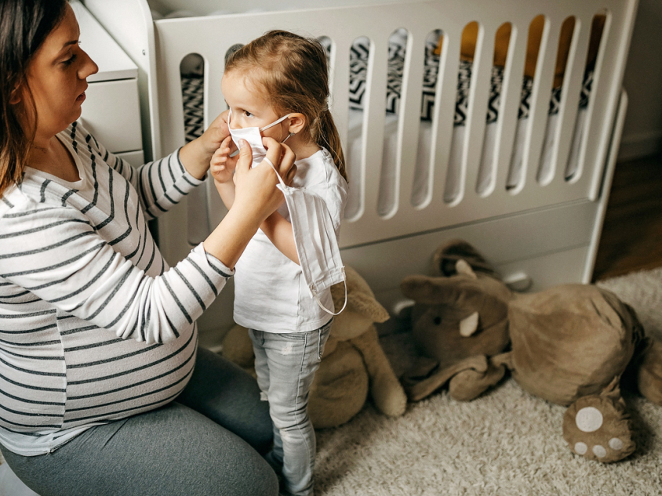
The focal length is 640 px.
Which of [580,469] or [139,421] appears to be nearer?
[139,421]

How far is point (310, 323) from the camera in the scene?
1.06 metres

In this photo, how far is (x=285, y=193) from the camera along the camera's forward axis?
872 mm

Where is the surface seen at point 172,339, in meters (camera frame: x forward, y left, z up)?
(0.97, 0.24, -0.14)

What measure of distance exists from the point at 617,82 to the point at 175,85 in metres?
1.16

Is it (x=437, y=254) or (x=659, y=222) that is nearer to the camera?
(x=437, y=254)

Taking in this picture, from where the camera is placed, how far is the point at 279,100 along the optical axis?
92 cm

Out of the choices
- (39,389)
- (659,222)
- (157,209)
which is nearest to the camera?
(39,389)

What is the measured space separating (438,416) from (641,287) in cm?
90

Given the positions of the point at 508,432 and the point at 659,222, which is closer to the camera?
the point at 508,432

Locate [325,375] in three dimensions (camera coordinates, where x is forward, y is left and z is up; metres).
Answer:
(1.39, 0.01, -0.28)

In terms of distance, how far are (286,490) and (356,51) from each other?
1.27 metres

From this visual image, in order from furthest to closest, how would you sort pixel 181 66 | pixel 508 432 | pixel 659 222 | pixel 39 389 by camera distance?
pixel 659 222 → pixel 181 66 → pixel 508 432 → pixel 39 389

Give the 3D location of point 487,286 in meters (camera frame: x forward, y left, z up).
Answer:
(1.57, -0.38, -0.09)

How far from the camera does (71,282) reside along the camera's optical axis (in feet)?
2.60

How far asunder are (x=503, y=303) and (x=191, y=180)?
839 millimetres

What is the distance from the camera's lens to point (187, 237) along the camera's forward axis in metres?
1.37

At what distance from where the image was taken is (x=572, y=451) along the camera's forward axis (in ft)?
4.52

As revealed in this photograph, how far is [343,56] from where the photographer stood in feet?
4.32

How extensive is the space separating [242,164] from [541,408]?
3.31 ft

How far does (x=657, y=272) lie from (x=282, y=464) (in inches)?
56.9

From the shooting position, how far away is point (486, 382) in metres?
1.51

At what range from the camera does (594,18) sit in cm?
169
